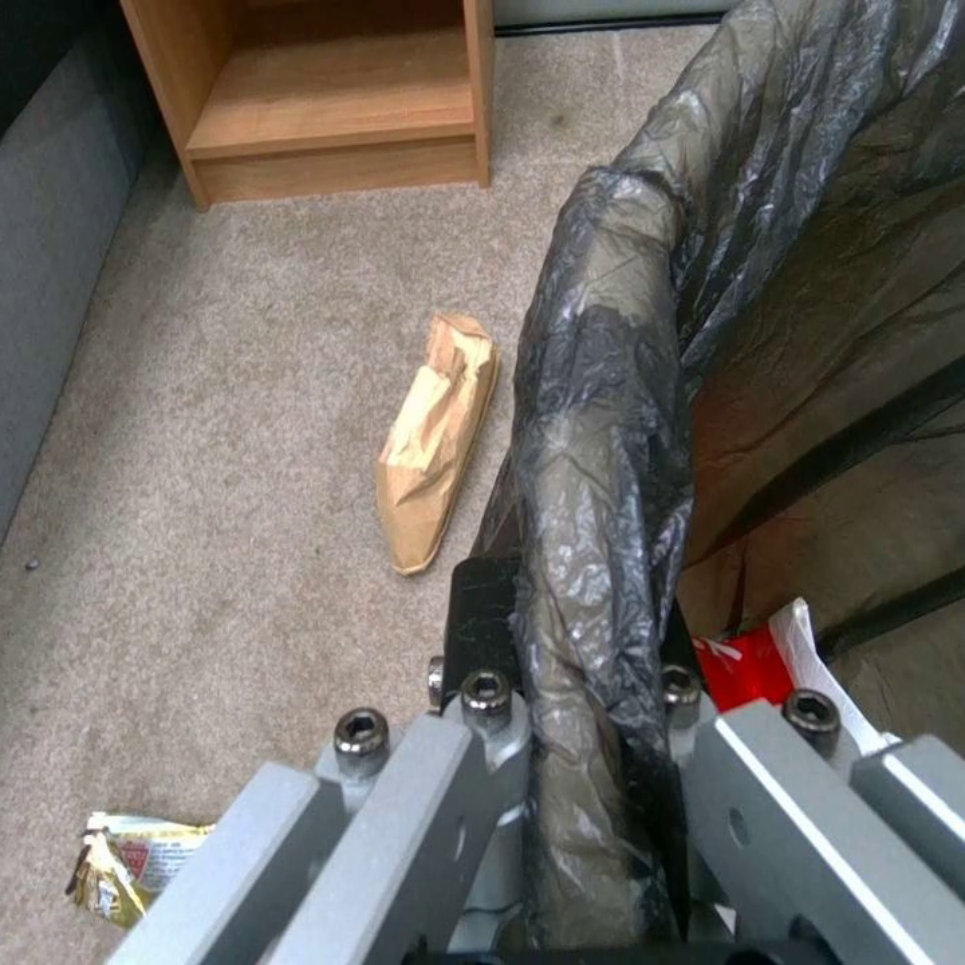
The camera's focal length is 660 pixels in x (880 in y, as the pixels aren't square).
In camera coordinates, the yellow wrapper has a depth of 44 centimetres.
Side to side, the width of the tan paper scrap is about 8 centimetres.
